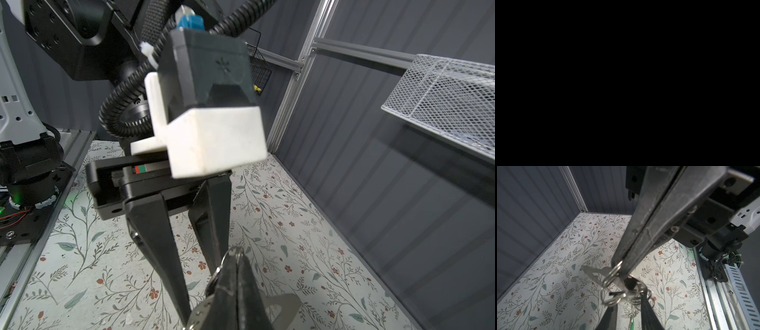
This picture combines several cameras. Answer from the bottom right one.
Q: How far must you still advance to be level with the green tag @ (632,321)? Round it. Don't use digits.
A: Four inches
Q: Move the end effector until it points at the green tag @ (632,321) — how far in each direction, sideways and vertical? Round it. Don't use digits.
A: Right one inch, down eight inches
